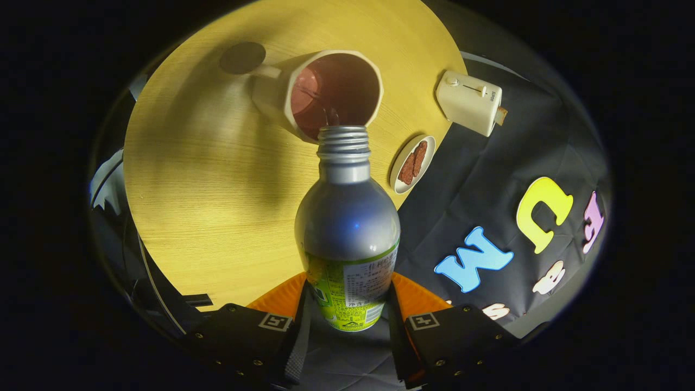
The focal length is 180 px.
In terms of distance to the camera, between the wooden table at (206,179) and the small oval dish at (413,164) the larger belongs to the small oval dish.
The nearer to the camera, of the cream toaster at (470,101) and the silver metal bottle at (347,223), is the silver metal bottle.
The straight-line distance between the wooden table at (206,179) and the silver metal bottle at (347,223) is 23.4 centimeters.
Measured from the camera, the spot at pixel (481,233) sits behind the spot at pixel (229,182) by 36.1 centimeters.
The spot at pixel (231,121) has a depth from the camera of 16.3 centimeters.
Of the spot at pixel (398,316) and the spot at pixel (428,195), the more remote from the camera is the spot at pixel (428,195).
From the camera's viewpoint, the closer of the spot at pixel (408,208) and the spot at pixel (404,175) is the spot at pixel (404,175).
The Euclidean distance from the small oval dish at (413,164) to the spot at pixel (404,175) measures 5.5 centimeters.
